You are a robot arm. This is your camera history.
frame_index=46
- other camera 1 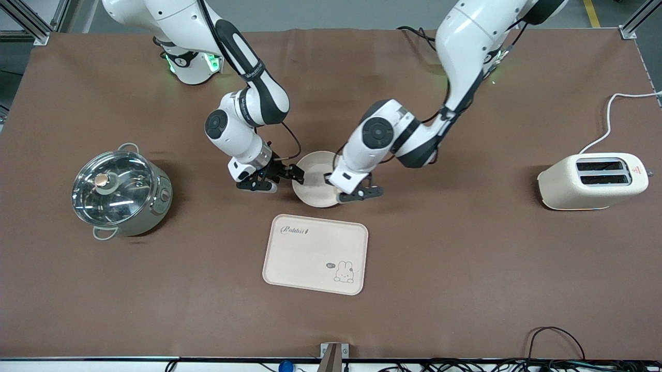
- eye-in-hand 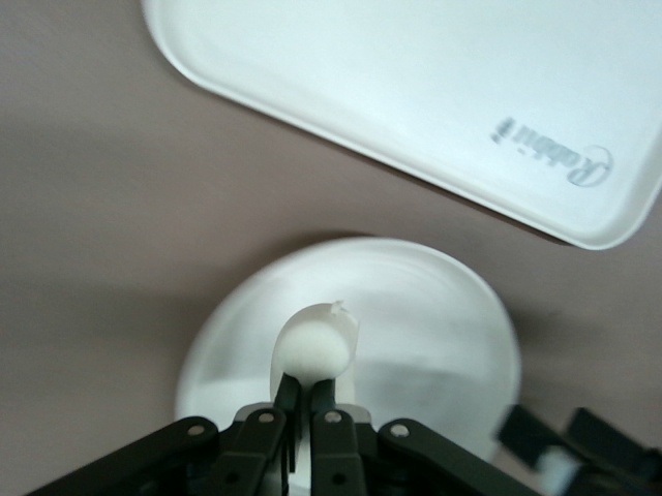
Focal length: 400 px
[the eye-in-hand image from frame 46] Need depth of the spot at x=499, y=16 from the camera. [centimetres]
~20.8cm
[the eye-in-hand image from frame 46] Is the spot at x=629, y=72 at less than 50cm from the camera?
yes
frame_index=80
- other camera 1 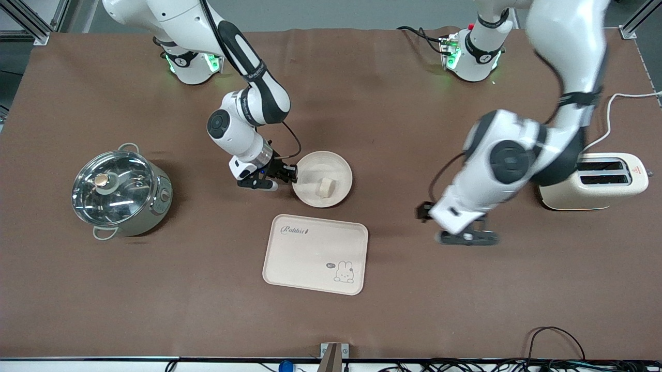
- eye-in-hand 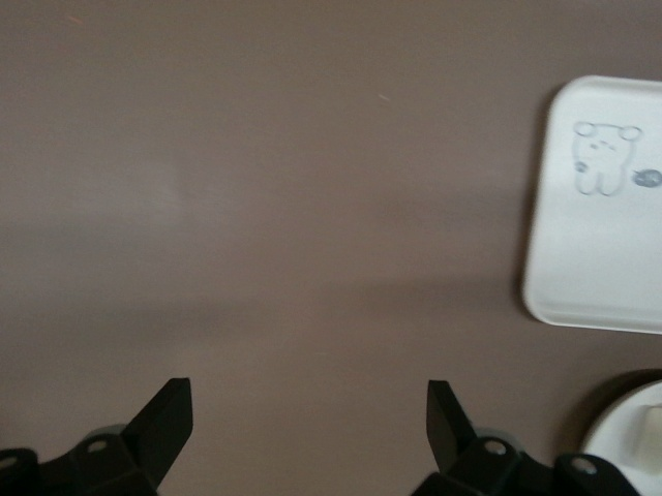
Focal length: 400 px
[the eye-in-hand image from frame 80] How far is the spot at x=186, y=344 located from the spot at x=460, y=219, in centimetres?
~27.8cm
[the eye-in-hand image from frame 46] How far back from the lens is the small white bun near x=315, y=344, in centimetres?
~13.9cm
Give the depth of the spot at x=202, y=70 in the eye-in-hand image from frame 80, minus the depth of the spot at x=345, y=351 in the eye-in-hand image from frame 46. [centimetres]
20.1cm
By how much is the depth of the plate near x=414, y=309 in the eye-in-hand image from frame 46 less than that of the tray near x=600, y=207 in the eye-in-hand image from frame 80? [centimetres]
11.8cm
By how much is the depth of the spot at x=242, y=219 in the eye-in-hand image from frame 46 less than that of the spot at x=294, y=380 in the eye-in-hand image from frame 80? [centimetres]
17.0cm
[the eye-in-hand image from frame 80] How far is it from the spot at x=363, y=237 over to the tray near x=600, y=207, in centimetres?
~21.3cm
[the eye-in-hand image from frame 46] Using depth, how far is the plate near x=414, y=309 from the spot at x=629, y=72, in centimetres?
~18.7cm
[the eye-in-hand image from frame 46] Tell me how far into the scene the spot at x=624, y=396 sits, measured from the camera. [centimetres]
~30.0cm
